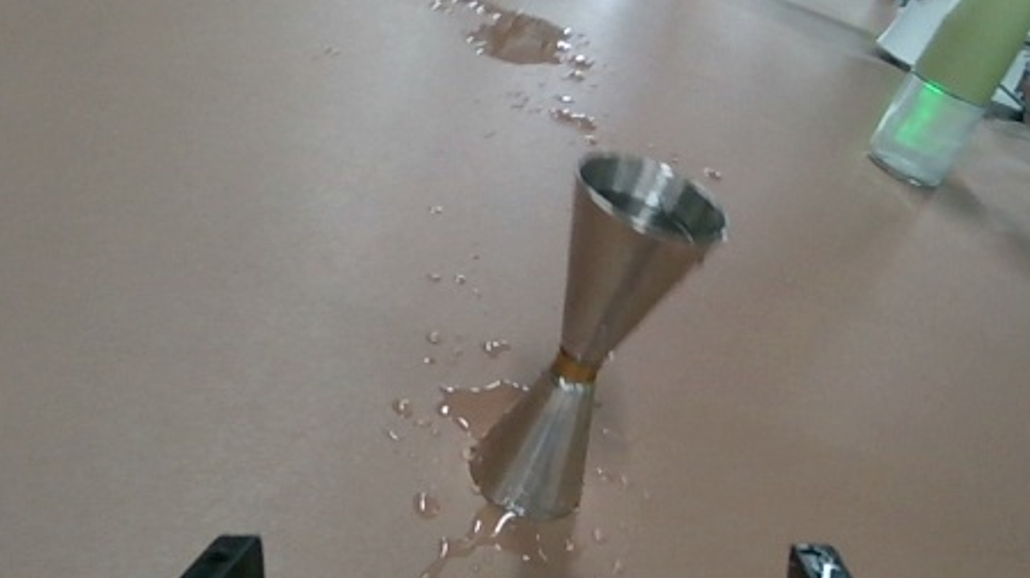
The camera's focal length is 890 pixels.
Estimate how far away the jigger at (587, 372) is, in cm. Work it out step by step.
Real span ≈ 12.8 cm
Opposite edges: (534, 520), (664, 164)
Span in the image = sqrt((664 - 534)^2 + (520 - 164)^2) = 379 px
Depth = focal length * real span / span in the image = 890 * 12.8 / 379 = 30.1 cm
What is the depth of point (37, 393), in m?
0.267
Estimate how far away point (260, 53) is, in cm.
52.3
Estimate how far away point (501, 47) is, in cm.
69.2
